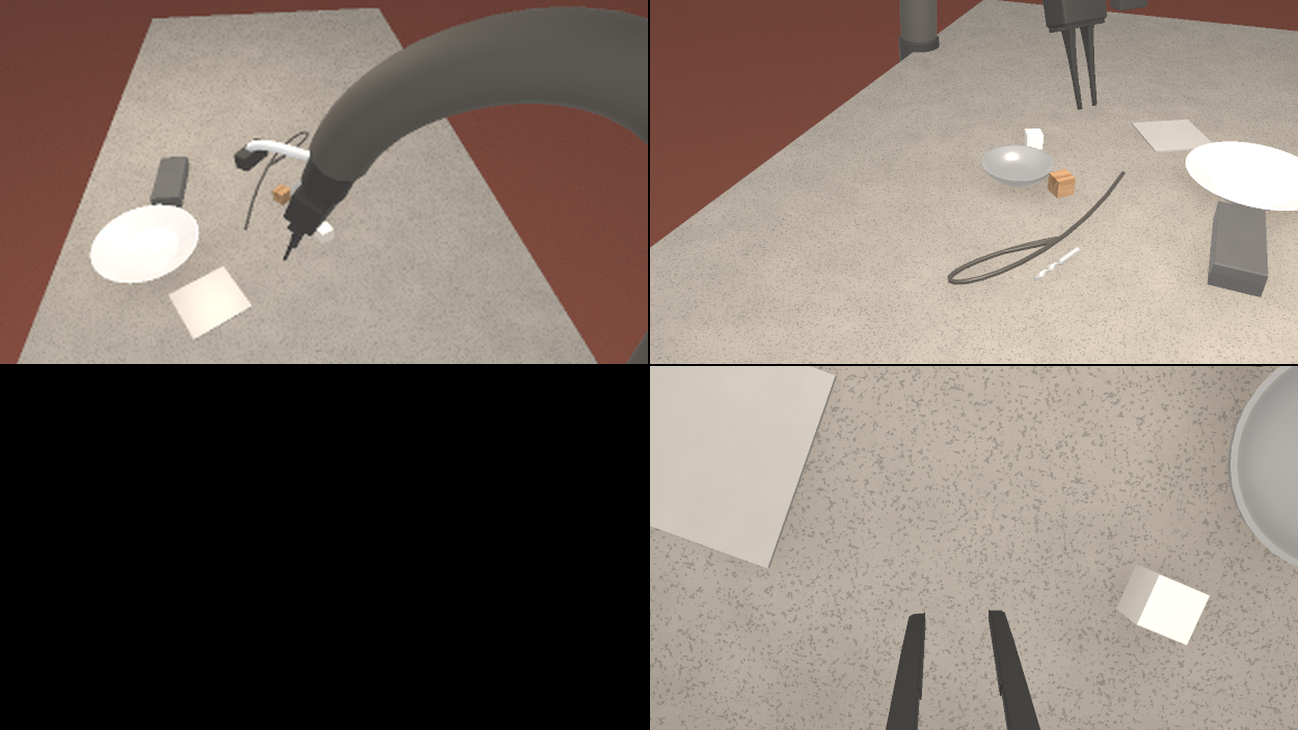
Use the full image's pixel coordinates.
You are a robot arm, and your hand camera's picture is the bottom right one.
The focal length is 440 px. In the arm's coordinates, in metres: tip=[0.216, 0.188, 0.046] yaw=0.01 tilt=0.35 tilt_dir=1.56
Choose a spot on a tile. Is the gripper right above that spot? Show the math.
Tile: pixel (703, 435)
Spot straight below the gripper: (955, 586)
Error right in the picture ~ -0.116 m
Error up in the picture ~ 0.080 m
Picture right, in the arm's axes = (cos(yaw), sin(yaw)) = (cos(0.01), sin(0.01)) = (1.000, 0.010)
Picture up, in the arm's axes = (-sin(yaw), cos(yaw)) = (-0.010, 1.000)
Move = error right * picture right + error up * picture up = -0.116 * (1.000, 0.010) + 0.080 * (-0.010, 1.000) = (-0.117, 0.079) m
New position = tip + move = (0.216, 0.188) + (-0.117, 0.079) = (0.099, 0.267) m
Distance to move = sqrt((-0.117)**2 + 0.079**2) = 0.141 m
Lined up (within 0.02 m)? 0.141 >= 0.02, so no
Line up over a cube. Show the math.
Cube: pixel (1162, 605)
Spot straight below the gripper: (955, 586)
Error right in the picture ~ 0.091 m
Error up in the picture ~ -0.006 m
Picture right, in the arm's axes = (cos(yaw), sin(yaw)) = (cos(0.01), sin(0.01)) = (1.000, 0.010)
Picture up, in the arm's axes = (-sin(yaw), cos(yaw)) = (-0.010, 1.000)
Move = error right * picture right + error up * picture up = 0.091 * (1.000, 0.010) + (-0.006) * (-0.010, 1.000) = (0.091, -0.005) m
New position = tip + move = (0.216, 0.188) + (0.091, -0.005) = (0.307, 0.183) m
Distance to move = sqrt(0.091**2 + (-0.005)**2) = 0.091 m
Lined up before moving (within 0.02 m)? 0.091 >= 0.02, so no
